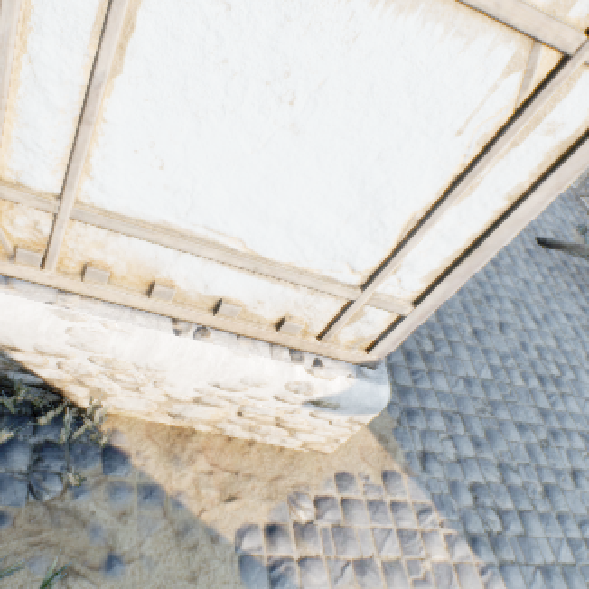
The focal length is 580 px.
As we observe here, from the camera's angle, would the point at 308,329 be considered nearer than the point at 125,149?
No

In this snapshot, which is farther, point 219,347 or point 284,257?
point 219,347

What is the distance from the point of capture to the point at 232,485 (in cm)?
445

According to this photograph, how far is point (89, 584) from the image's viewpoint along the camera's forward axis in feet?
11.5

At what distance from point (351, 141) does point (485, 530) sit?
4025 millimetres

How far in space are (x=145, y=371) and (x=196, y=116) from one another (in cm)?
188

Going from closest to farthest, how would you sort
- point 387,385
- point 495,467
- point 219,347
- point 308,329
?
point 219,347 < point 308,329 < point 387,385 < point 495,467

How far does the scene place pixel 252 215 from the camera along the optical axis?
11.1 feet

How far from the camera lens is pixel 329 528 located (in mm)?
4650

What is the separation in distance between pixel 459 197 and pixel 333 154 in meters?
0.81

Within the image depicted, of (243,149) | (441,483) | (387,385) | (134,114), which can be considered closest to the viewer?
(134,114)

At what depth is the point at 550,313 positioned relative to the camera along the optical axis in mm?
8661

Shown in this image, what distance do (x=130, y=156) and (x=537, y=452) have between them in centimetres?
549

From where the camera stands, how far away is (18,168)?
9.68ft

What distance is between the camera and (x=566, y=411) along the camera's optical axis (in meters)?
7.30

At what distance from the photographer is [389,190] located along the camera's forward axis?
3347 millimetres

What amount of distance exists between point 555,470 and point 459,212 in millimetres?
4171

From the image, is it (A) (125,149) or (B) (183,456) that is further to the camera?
(B) (183,456)

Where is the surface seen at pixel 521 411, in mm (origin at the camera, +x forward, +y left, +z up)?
(6879, -2484, -1321)

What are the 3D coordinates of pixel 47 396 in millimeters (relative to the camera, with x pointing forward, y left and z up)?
(4078, 1850, -762)

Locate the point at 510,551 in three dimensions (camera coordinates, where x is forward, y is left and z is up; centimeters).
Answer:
(544, -189, -232)

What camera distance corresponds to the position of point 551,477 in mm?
6387

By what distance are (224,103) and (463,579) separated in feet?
14.1
